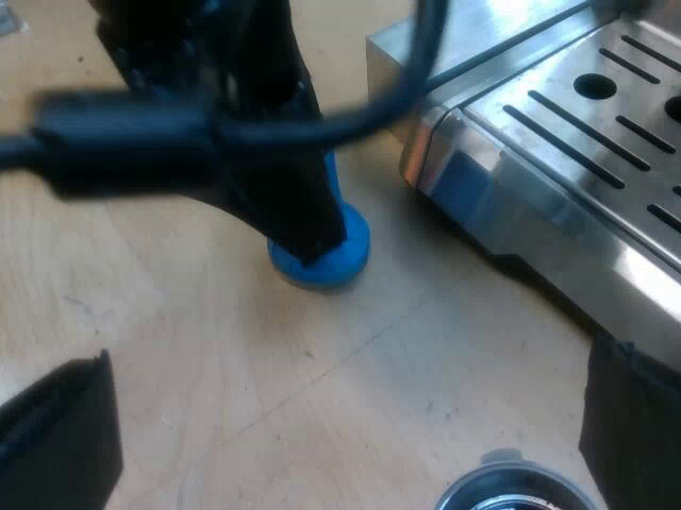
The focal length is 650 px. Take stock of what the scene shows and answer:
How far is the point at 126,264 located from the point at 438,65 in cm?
19.1

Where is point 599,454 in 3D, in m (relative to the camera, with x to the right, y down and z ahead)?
(0.039, 0.030, 0.103)

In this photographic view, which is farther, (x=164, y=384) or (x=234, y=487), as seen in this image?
(x=164, y=384)

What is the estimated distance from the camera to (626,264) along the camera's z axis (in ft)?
0.817

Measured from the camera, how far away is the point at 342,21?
0.464m

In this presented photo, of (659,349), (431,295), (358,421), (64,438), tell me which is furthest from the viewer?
(431,295)

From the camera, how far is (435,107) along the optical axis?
1.028 feet

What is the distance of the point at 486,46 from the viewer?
342 mm

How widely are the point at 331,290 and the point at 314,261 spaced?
19 mm

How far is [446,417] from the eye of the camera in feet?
0.897

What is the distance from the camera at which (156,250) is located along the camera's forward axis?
1.120 feet

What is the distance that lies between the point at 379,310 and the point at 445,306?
0.031 metres

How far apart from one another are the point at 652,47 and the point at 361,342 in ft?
0.668

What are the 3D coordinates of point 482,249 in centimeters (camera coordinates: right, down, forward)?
(6.7, -0.9, 32.8)

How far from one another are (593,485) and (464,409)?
0.183 ft

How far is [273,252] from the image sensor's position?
31.8cm

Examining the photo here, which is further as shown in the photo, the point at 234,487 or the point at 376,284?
the point at 376,284

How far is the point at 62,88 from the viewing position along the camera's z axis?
17.15 inches

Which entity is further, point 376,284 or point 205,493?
point 376,284

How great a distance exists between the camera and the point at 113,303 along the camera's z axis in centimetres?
32.1

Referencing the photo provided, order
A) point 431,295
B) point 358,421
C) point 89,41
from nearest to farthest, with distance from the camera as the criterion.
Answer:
1. point 358,421
2. point 431,295
3. point 89,41

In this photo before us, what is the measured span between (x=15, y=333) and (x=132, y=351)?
6.1cm

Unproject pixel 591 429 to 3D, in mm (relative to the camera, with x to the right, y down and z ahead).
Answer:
(39, 27, 106)
